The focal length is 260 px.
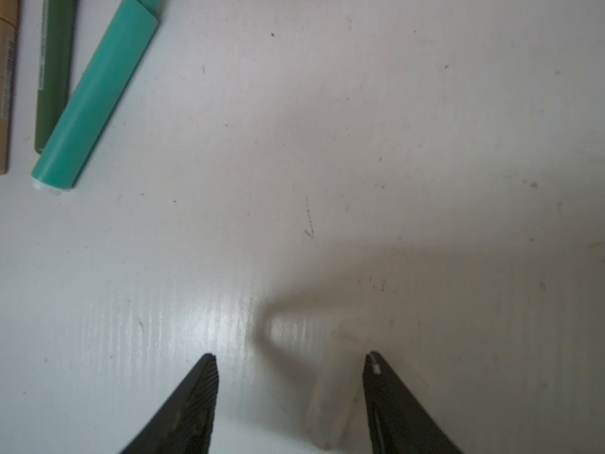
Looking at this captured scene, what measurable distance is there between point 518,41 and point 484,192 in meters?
0.055

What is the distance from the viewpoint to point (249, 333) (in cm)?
11.7

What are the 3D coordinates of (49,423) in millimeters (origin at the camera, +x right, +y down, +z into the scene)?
(-133, 96, 130)

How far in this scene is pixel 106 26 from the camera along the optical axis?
13.0 cm

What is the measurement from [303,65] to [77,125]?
10.8 cm

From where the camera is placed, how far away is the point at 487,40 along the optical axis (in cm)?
10.3

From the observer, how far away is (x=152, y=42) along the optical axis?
12.5 centimetres

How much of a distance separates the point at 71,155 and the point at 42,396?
12.0 cm

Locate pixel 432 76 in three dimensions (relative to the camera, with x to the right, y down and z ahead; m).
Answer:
(0.051, -0.056, 0.105)

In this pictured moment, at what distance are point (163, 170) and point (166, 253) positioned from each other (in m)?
0.038

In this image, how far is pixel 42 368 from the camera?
0.131 meters

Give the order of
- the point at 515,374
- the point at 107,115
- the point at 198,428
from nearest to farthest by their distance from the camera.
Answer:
the point at 198,428
the point at 515,374
the point at 107,115

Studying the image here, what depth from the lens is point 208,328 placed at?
12.0cm

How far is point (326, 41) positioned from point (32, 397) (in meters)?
0.223

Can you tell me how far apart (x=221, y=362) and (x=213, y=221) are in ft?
0.202

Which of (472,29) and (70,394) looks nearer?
(472,29)

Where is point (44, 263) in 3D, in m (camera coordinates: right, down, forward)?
(-0.139, 0.018, 0.131)

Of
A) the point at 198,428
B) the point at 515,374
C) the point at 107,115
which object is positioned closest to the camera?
the point at 198,428

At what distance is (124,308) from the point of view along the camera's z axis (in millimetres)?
124

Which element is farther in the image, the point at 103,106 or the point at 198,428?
the point at 103,106

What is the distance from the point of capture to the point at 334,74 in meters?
0.111

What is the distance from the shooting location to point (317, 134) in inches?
4.38
